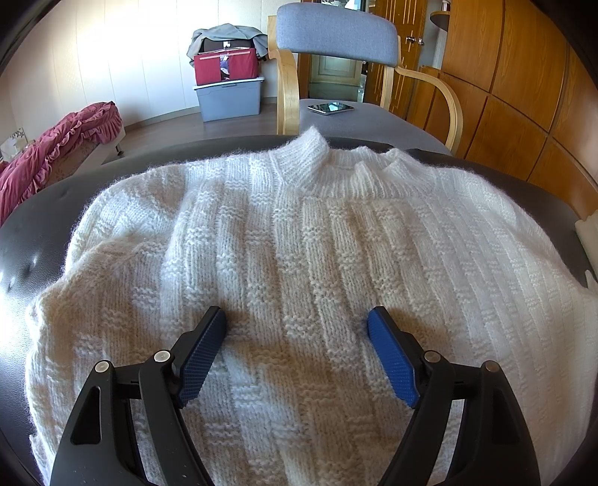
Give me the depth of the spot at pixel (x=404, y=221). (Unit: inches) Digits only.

6.1

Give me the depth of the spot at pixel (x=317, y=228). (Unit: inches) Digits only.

5.7

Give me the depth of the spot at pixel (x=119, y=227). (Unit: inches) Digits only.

5.1

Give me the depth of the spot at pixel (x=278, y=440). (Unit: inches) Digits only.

2.8

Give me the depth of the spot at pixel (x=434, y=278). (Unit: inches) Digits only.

4.9

